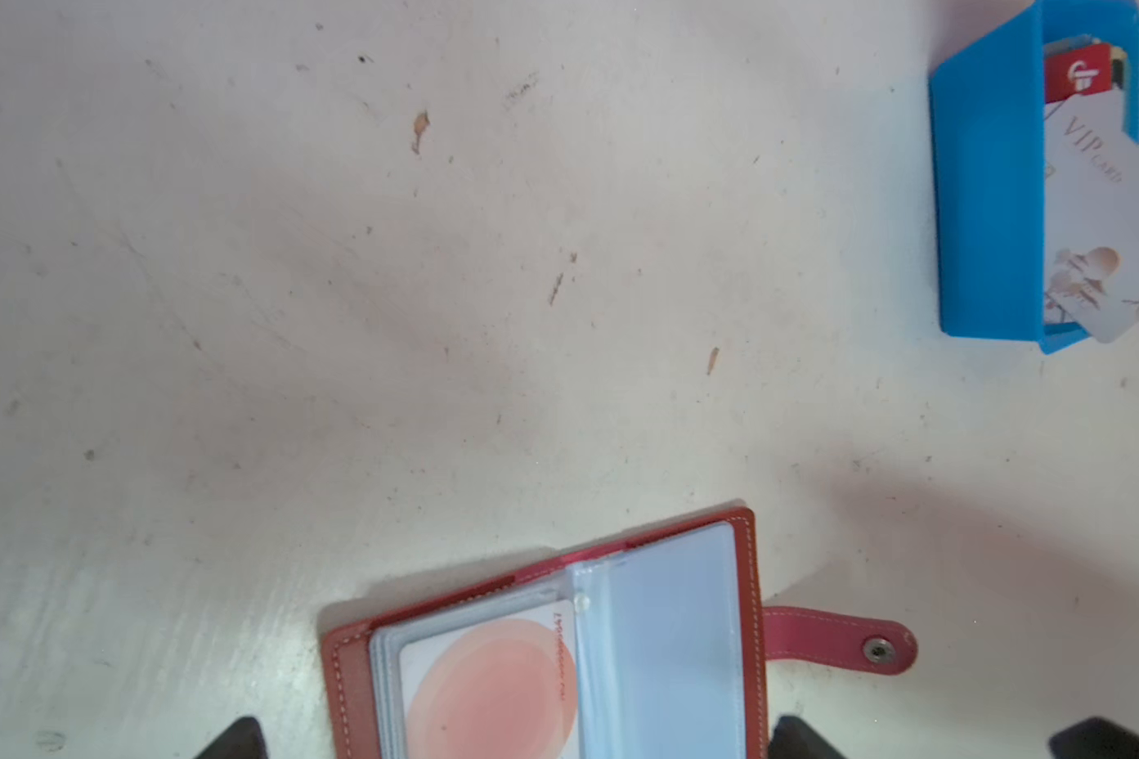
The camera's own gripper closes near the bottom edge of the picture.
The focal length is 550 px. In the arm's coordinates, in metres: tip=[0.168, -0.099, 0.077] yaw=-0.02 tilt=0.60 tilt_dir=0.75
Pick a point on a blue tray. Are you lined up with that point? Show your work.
Blue tray: at (985, 196)
Spot straight below the gripper: (413, 627)
Gap right in the picture ≈ 0.243 m
Gap up in the picture ≈ 0.138 m
Picture right, in the arm's axes = (cos(yaw), sin(yaw)) = (cos(-0.02), sin(-0.02)) = (1.000, -0.020)
Picture up, in the arm's axes = (-sin(yaw), cos(yaw)) = (0.020, 1.000)
Move = gap right × picture right + gap up × picture up = 0.243 × (1.000, -0.020) + 0.138 × (0.020, 1.000) = (0.246, 0.133) m
Goal = tip + move = (0.168, -0.099) + (0.246, 0.133) = (0.414, 0.034) m
Distance to move = √(0.246² + 0.133²) = 0.280 m
Lined up (within 0.02 m)? 0.280 ≥ 0.02, so no
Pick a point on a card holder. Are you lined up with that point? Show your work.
Card holder: at (662, 664)
Spot straight below the gripper: (413, 627)
Gap right in the picture ≈ 0.090 m
Gap up in the picture ≈ -0.028 m
Picture right, in the arm's axes = (cos(yaw), sin(yaw)) = (cos(-0.02), sin(-0.02)) = (1.000, -0.020)
Picture up, in the arm's axes = (-sin(yaw), cos(yaw)) = (0.020, 1.000)
Move = gap right × picture right + gap up × picture up = 0.090 × (1.000, -0.020) + (-0.028) × (0.020, 1.000) = (0.089, -0.030) m
Goal = tip + move = (0.168, -0.099) + (0.089, -0.030) = (0.257, -0.129) m
Distance to move = √(0.089² + (-0.030)²) = 0.094 m
Lined up (within 0.02 m)? 0.094 ≥ 0.02, so no
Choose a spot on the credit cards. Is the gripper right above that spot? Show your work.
Credit cards: at (1120, 204)
Spot straight below the gripper: (413, 627)
Gap right in the picture ≈ 0.288 m
Gap up in the picture ≈ 0.133 m
Picture right, in the arm's axes = (cos(yaw), sin(yaw)) = (cos(-0.02), sin(-0.02)) = (1.000, -0.020)
Picture up, in the arm's axes = (-sin(yaw), cos(yaw)) = (0.020, 1.000)
Move = gap right × picture right + gap up × picture up = 0.288 × (1.000, -0.020) + 0.133 × (0.020, 1.000) = (0.291, 0.127) m
Goal = tip + move = (0.168, -0.099) + (0.291, 0.127) = (0.459, 0.028) m
Distance to move = √(0.291² + 0.127²) = 0.318 m
Lined up (within 0.02 m)? 0.318 ≥ 0.02, so no
